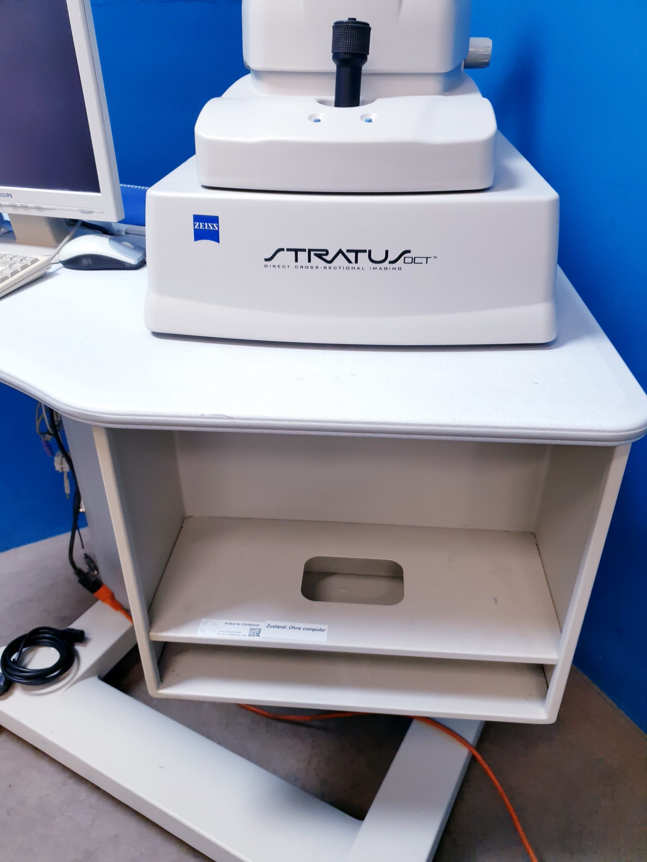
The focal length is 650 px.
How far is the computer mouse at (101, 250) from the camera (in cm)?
96.6
